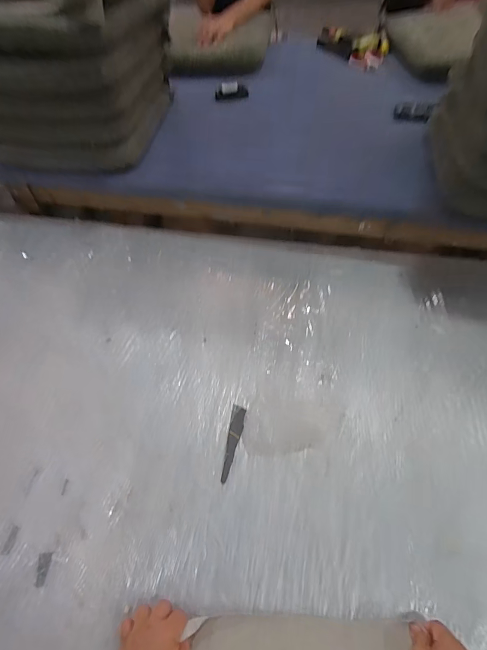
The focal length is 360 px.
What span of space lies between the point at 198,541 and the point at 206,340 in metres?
0.418

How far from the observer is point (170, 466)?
67.5 cm

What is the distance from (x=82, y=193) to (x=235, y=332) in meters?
0.665

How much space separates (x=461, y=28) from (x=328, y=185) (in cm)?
63.9

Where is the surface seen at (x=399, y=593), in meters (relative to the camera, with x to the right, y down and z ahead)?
(0.242, 0.420, 0.555)

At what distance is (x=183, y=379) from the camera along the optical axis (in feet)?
2.566

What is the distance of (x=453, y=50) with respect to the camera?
1.173m

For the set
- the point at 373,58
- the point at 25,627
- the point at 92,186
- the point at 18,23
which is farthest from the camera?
the point at 373,58

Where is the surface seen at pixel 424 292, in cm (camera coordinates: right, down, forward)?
(43.4, -7.2, 92.1)

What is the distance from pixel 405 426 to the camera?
718 millimetres

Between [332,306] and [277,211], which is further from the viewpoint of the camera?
[277,211]

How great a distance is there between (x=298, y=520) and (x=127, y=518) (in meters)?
0.305

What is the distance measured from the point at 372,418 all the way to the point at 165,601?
494 mm

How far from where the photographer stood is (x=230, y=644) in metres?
0.492

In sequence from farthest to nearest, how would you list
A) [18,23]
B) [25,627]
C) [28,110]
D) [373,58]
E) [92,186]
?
[373,58], [92,186], [28,110], [18,23], [25,627]

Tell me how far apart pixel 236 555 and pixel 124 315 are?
1.914 ft

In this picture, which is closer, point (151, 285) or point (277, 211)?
point (151, 285)

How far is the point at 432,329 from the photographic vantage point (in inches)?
33.52

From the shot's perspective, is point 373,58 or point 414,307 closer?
point 414,307

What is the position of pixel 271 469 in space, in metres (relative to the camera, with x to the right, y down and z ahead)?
(0.050, 0.272, 0.663)

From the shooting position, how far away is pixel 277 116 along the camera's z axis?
40.92 inches

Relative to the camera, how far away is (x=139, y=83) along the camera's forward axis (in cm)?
94.2

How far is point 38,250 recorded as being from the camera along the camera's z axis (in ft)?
3.270
